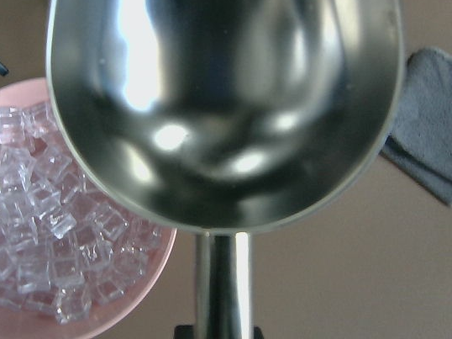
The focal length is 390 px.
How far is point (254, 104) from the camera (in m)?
0.132
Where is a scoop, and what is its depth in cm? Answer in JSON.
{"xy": [225, 70], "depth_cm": 13.3}
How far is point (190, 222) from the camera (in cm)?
11.0
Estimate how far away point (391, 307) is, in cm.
34.7
